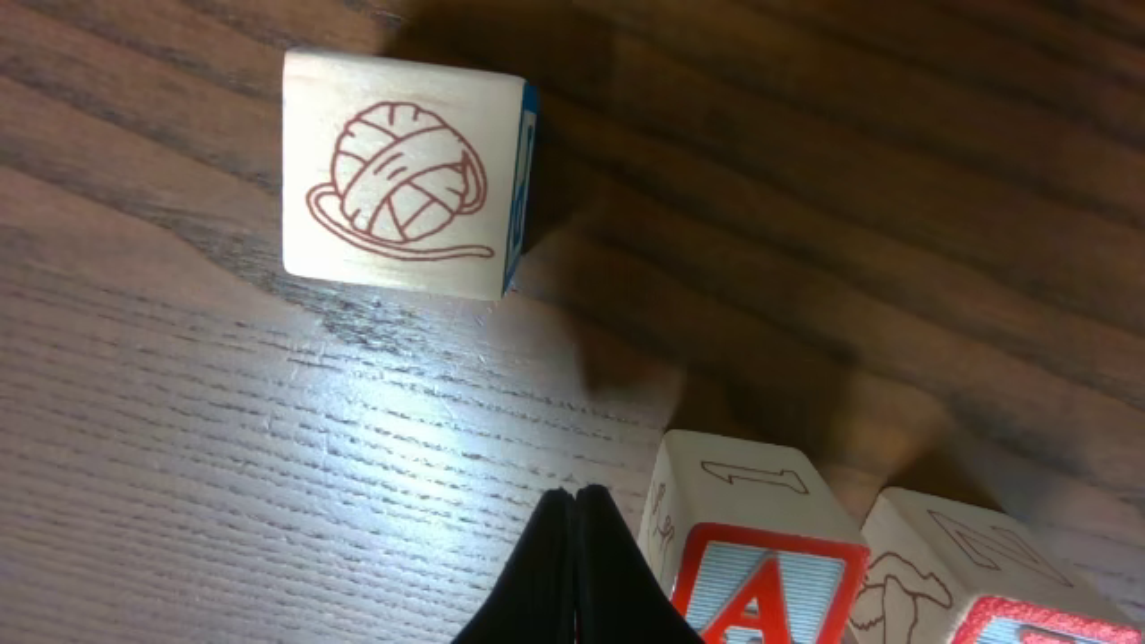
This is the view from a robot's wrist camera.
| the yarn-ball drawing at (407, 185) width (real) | 2.0 cm |
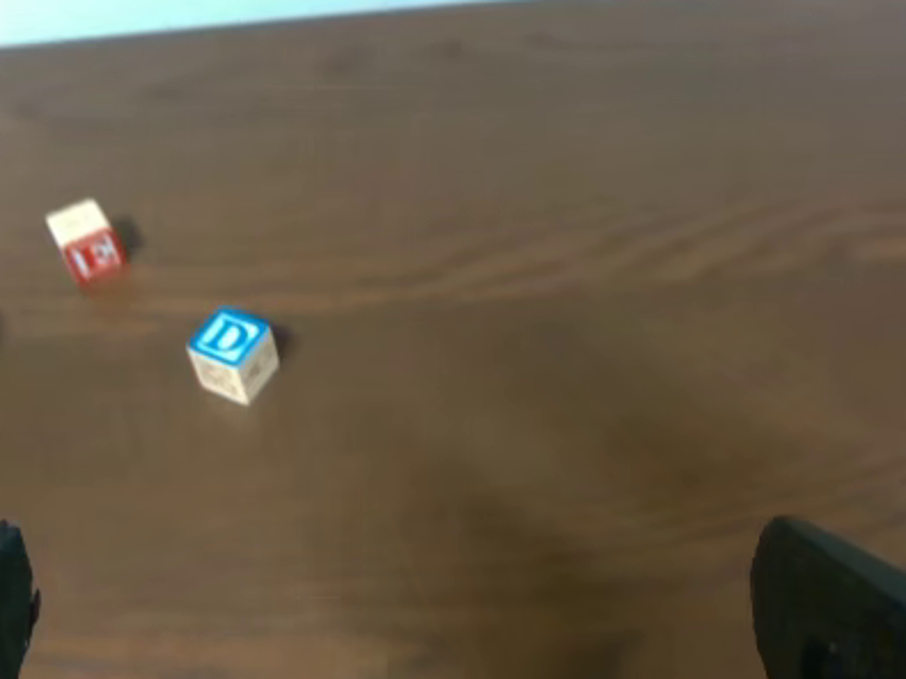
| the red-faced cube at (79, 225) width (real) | 3.0 cm |
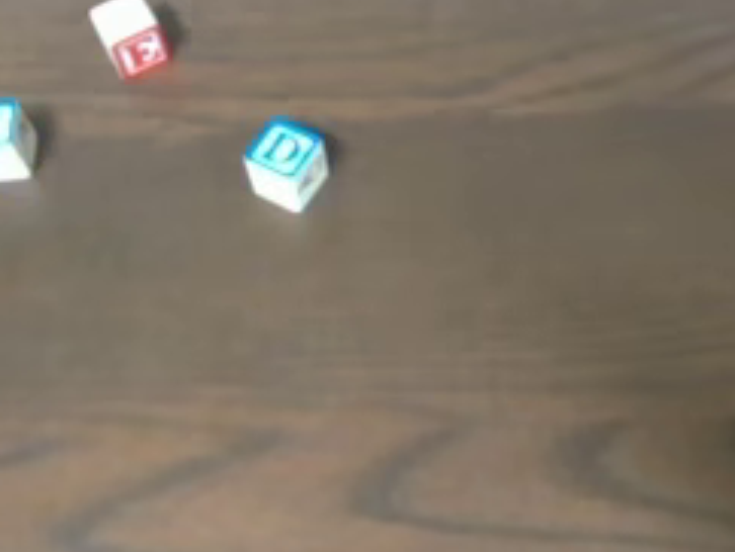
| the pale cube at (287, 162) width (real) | 4.1 cm |
